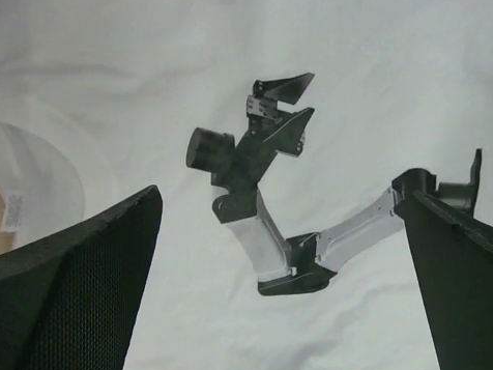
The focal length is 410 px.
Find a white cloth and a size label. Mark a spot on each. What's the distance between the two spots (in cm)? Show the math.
White cloth: at (136, 17), depth ≈ 33.3 cm
Size label: at (15, 198), depth ≈ 32.3 cm
Gap across the image ≈ 17.6 cm
Depth gap = 33.3 - 32.3 = 1.0 cm
Distance = sqrt(gap across the image^2 + depth gap^2) = sqrt(17.6^2 + 1.0^2) = 17.6 cm
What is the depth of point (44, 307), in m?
0.08
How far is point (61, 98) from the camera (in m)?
0.33
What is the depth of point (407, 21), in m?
0.40
